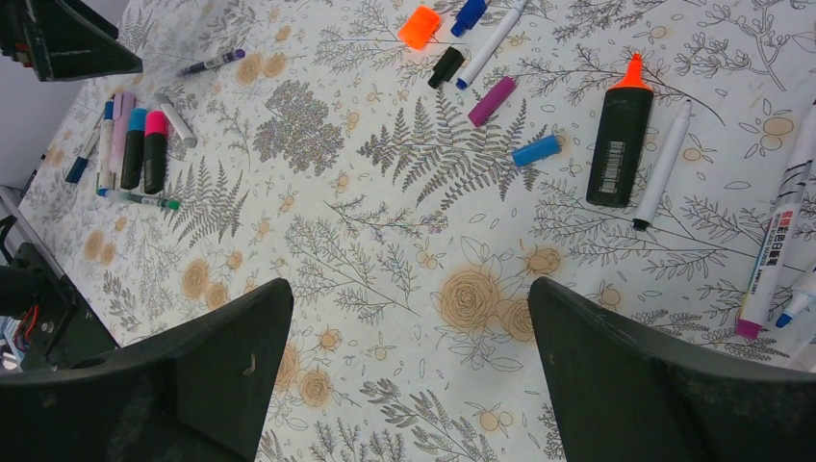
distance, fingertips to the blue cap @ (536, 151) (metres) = 0.174
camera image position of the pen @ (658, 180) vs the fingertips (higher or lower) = higher
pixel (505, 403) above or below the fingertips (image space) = below
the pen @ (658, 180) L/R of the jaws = right
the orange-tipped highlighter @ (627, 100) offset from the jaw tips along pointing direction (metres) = 0.144
